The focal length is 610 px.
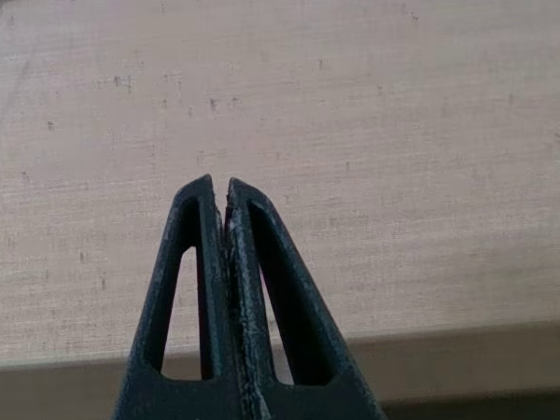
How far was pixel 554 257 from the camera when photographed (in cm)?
18.6

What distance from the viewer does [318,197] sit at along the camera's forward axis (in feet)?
0.627

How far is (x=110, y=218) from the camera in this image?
0.610 feet

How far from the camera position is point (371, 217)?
7.41 inches

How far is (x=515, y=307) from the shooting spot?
0.175 meters

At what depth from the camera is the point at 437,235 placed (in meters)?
0.187

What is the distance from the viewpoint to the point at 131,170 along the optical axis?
0.199m

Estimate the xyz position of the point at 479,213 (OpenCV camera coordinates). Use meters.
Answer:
(0.058, 0.001, 0.195)

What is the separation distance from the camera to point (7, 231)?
17.9 cm

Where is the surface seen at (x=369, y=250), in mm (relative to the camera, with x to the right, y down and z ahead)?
(24, 12, 181)

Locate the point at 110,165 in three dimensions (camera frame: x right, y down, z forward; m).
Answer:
(-0.058, -0.015, 0.199)

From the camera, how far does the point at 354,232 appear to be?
0.606 feet
